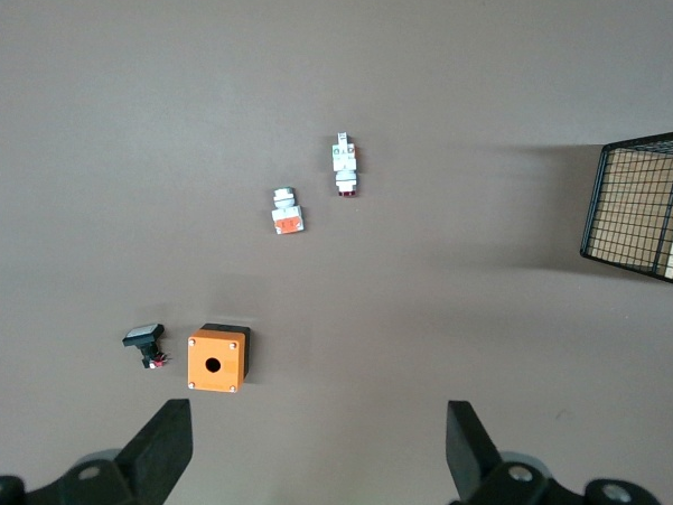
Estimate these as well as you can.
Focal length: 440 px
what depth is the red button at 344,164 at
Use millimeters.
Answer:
580 mm.
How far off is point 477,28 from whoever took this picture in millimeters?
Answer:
578 mm.
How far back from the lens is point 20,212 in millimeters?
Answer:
651 mm.
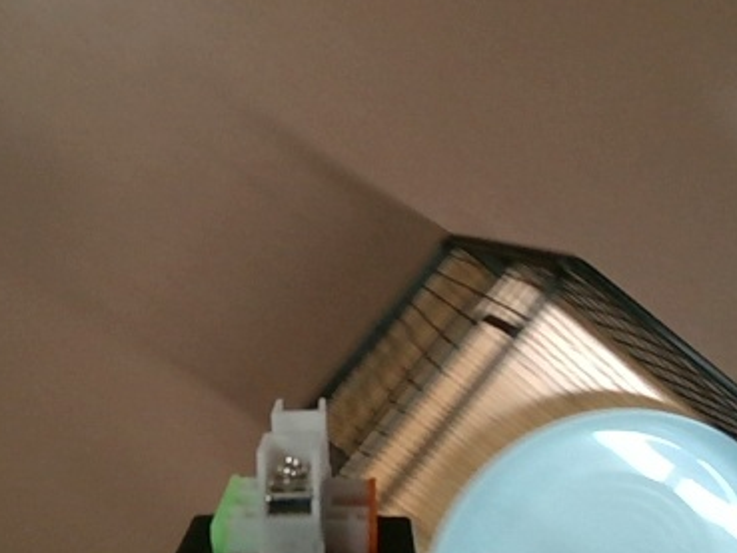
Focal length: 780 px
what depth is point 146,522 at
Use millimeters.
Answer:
525 mm.
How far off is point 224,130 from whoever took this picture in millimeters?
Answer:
507 mm.
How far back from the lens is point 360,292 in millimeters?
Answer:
520 mm.
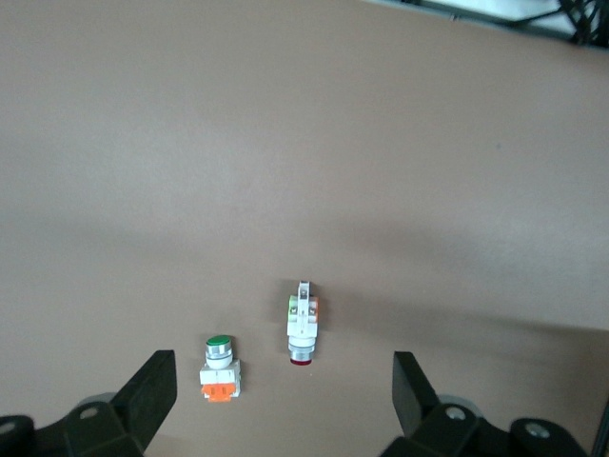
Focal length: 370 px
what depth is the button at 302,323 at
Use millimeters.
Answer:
373 mm.
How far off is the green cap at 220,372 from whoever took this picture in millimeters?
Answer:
387 mm.
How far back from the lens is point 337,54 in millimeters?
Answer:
386 mm.
